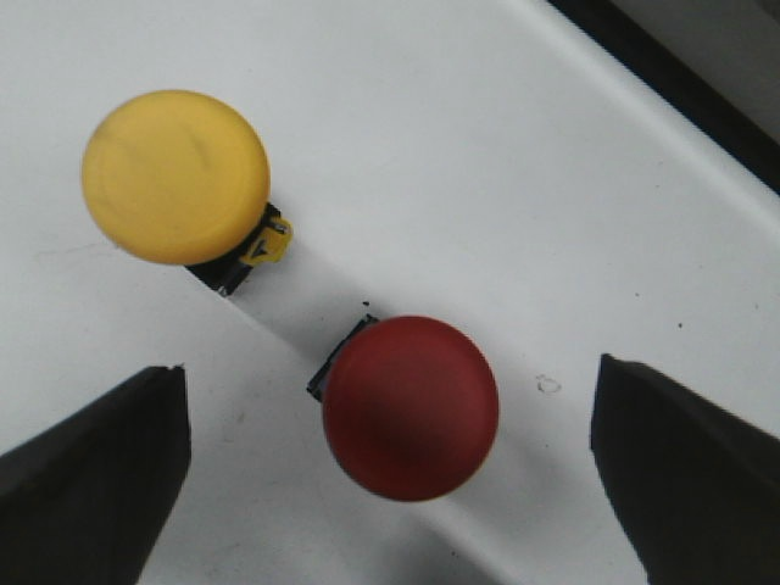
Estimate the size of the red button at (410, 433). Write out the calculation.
True size ≈ 3.8 cm
Edges: (410, 317), (410, 500)
Size in pixels = 500 - 317 = 183 px
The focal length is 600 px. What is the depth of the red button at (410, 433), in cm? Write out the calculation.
Distance from the camera = focal length · true size / size in pixels = 600 · 3.8 / 183 = 12.5 cm
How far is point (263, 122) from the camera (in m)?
0.209
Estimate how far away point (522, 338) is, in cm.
21.4
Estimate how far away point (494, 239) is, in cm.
21.7
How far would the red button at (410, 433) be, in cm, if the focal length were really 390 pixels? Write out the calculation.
Distance from the camera = focal length · true size / size in pixels = 390 · 3.8 / 183 = 8.1 cm
